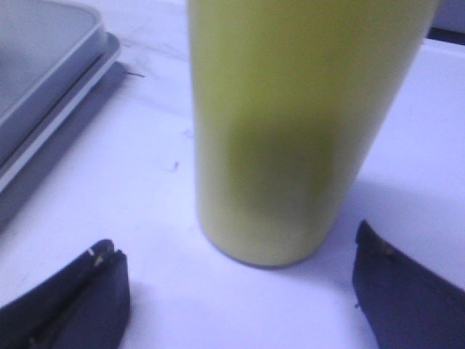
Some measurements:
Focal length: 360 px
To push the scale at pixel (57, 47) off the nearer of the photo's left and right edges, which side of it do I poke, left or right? right
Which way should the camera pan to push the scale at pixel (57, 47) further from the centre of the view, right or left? right
